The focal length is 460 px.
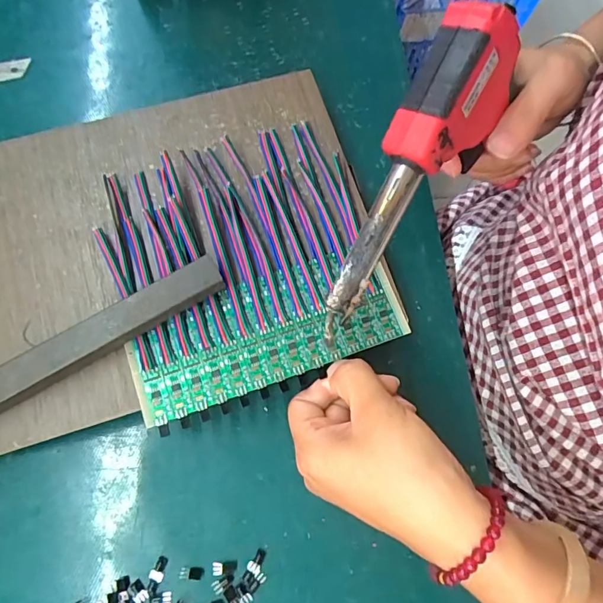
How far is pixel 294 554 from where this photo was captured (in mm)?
277

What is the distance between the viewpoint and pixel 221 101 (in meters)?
0.328

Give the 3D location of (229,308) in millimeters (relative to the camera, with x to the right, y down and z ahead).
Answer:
(-44, 5, 287)

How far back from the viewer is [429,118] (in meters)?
0.228

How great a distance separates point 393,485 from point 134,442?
0.546ft

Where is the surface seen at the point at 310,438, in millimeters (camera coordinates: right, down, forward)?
(5, 73, 247)

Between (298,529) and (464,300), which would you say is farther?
(464,300)

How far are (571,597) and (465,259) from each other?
25.3 cm

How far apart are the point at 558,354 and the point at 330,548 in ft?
0.603

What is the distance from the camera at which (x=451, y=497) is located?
0.694 ft

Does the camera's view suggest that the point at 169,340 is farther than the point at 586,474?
No

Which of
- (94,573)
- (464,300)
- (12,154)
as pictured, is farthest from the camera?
(464,300)

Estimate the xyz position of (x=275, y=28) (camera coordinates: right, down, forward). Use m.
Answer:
(-0.022, -0.231, 0.393)

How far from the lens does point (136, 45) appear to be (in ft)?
1.247

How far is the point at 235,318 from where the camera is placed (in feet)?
0.935

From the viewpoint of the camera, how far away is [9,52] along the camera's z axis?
1.225ft

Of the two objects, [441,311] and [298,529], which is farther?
[441,311]

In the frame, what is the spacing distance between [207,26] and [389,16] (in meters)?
0.156

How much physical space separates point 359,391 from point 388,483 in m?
0.047

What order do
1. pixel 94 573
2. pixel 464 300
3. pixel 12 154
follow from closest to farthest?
pixel 94 573
pixel 12 154
pixel 464 300

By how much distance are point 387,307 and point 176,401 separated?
13.9 centimetres

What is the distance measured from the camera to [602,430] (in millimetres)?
279

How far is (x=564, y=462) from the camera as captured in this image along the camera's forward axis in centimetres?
31.2
